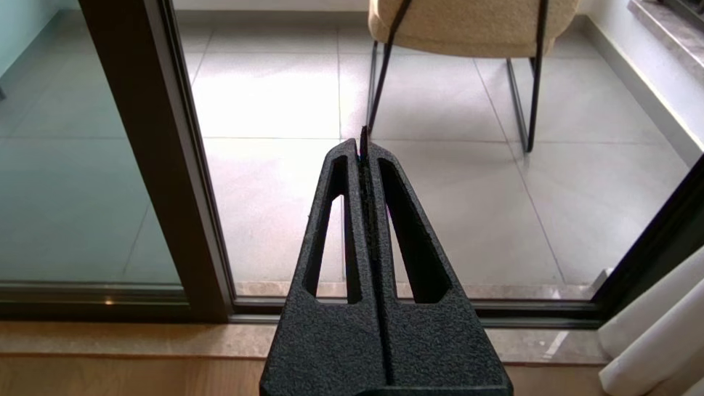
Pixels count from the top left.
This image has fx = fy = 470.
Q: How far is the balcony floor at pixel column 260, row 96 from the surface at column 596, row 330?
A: 1369 millimetres.
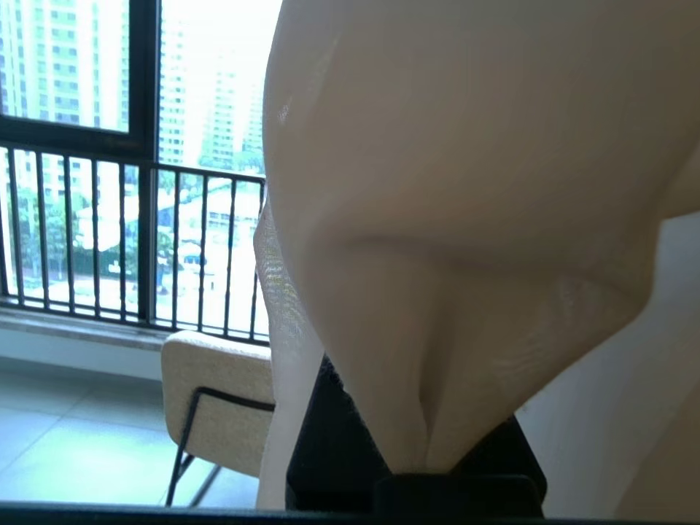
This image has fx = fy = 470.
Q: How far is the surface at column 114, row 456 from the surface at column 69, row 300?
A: 812 millimetres.
